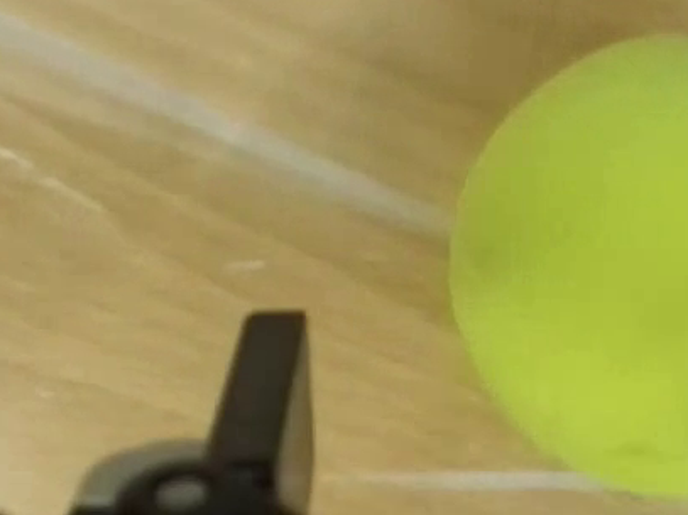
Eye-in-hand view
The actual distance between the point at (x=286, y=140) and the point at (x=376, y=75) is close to 0.017 metres.
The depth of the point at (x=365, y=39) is 0.186 metres.
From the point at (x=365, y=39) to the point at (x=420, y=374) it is 0.053 metres.
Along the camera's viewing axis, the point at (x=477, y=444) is 0.201 metres out.
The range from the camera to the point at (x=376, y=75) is 0.187 metres.
